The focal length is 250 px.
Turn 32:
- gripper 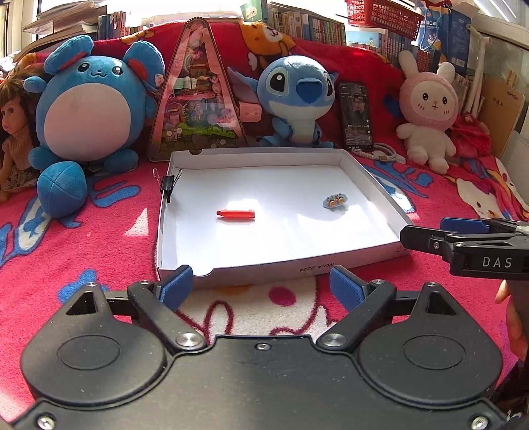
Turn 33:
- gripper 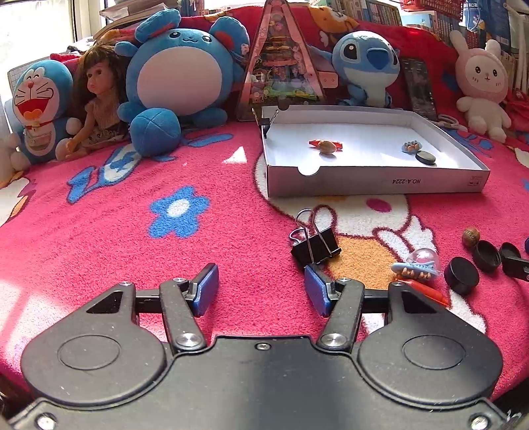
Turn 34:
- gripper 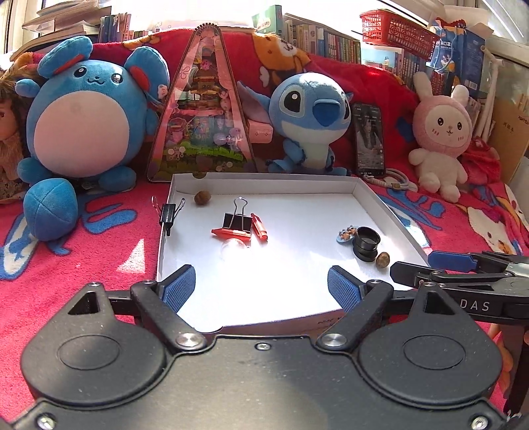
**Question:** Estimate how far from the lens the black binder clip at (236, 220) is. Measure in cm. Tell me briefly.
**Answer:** Roughly 29.2 cm.

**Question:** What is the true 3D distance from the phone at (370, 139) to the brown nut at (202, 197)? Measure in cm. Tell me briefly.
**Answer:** 37.8 cm

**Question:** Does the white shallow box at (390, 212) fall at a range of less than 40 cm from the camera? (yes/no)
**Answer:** Yes.

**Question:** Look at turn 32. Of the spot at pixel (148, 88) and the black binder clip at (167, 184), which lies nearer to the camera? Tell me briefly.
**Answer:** The black binder clip at (167, 184) is in front.

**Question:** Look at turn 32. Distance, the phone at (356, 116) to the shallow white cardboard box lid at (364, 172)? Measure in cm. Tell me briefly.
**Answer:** Estimated: 20.7 cm.

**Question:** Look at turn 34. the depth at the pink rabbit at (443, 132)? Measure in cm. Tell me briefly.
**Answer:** 43.6 cm from the camera.

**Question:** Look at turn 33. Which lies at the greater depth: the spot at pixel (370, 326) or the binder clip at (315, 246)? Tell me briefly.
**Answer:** The binder clip at (315, 246).

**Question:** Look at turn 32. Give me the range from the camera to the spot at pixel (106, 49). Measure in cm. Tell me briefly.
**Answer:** Roughly 28.9 cm.

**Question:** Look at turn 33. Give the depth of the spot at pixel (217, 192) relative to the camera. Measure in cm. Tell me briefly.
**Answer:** The depth is 25.3 cm.

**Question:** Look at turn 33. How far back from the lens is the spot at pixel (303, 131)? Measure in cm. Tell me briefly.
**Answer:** About 37.4 cm from the camera.

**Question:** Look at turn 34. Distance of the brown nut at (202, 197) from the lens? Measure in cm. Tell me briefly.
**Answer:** Somewhere near 32.2 cm.

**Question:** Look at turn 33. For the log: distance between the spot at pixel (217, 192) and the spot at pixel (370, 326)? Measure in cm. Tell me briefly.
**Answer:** Looks like 19.0 cm.

